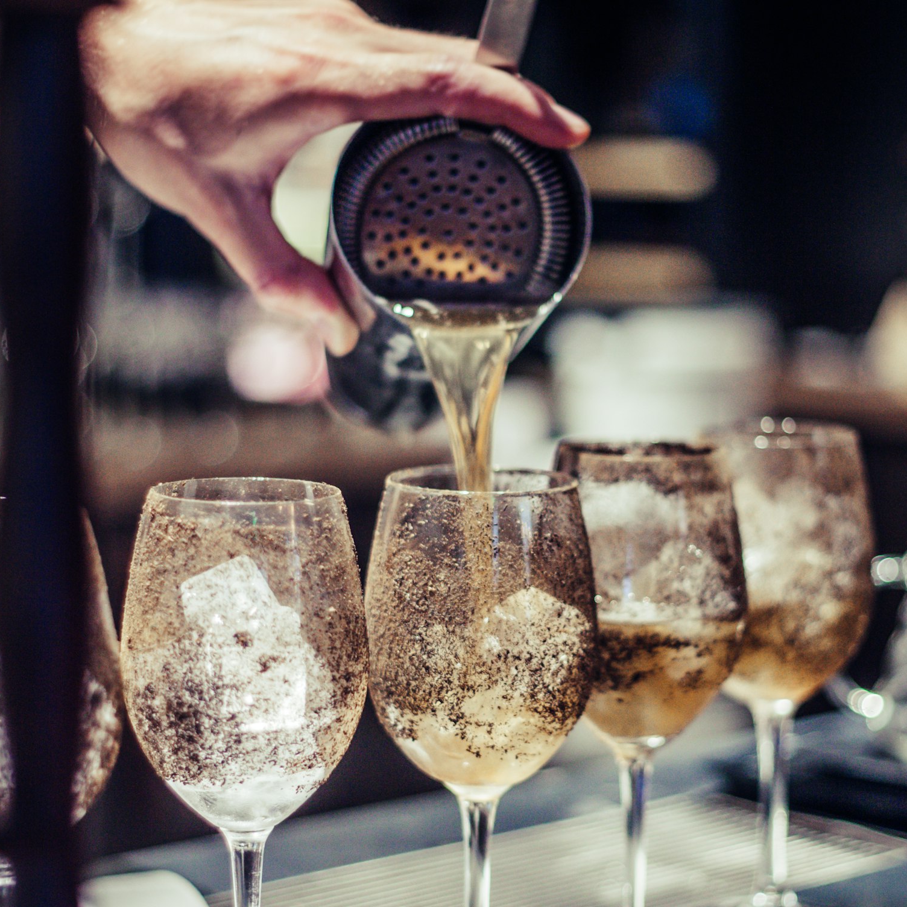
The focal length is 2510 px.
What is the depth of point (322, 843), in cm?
103.2
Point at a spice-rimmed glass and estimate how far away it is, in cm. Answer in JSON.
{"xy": [243, 743], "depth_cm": 72.5}
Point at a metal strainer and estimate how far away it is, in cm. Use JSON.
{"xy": [458, 213], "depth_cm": 85.3}
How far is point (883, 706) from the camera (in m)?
1.12
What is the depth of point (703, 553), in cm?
85.6
